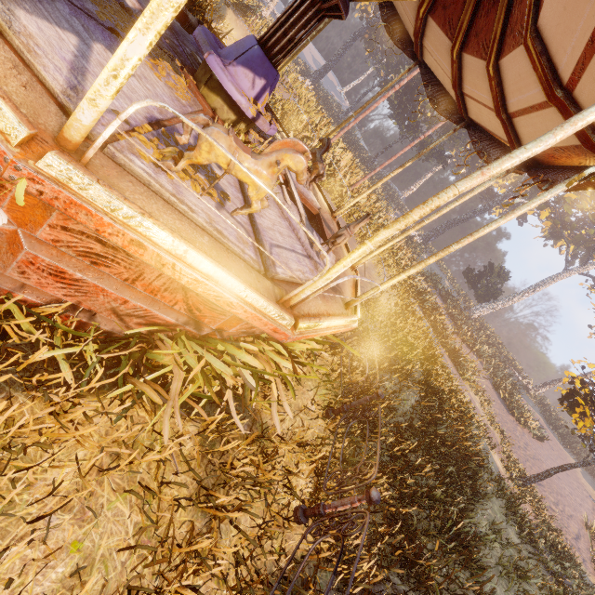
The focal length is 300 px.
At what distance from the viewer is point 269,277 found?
3.20m

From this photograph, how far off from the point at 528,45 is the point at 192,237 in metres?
4.29

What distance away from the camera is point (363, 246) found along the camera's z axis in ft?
8.05

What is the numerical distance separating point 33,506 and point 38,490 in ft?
0.32

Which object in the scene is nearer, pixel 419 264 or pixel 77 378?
pixel 77 378

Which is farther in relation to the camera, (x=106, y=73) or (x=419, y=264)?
(x=419, y=264)

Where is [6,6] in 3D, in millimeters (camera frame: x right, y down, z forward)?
(-1868, -1862, 1906)

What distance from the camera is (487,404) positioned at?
17.0 metres

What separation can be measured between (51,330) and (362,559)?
5.07 meters

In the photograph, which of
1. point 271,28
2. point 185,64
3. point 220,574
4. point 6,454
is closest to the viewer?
point 6,454

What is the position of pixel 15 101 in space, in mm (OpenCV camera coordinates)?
(-1442, -1000, 1521)

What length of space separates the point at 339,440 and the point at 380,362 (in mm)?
2743

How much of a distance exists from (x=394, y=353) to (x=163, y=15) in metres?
7.92

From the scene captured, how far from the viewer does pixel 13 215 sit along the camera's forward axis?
2.07m

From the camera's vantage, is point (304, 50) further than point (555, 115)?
Yes

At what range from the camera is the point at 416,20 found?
5543 mm

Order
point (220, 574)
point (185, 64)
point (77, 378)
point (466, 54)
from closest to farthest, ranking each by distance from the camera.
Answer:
1. point (77, 378)
2. point (220, 574)
3. point (185, 64)
4. point (466, 54)

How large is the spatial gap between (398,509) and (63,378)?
568 cm

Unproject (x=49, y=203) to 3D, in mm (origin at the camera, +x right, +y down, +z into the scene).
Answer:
(-1273, -485, 1528)

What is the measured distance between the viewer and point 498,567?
6.52m

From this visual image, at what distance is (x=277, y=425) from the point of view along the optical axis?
3.55 metres

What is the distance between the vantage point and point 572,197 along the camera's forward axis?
97.9ft

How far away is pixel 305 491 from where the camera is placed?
4473 mm
